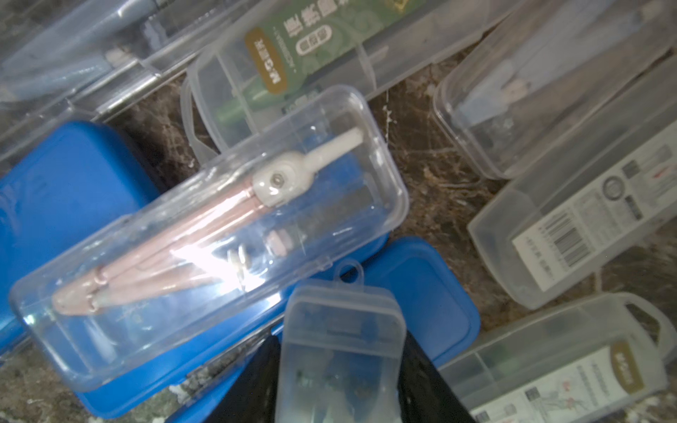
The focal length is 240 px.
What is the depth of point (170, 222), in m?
0.079
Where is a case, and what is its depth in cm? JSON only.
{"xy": [243, 231], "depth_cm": 8.1}
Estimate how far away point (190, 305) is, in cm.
8.6
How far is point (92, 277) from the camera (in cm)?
8.3
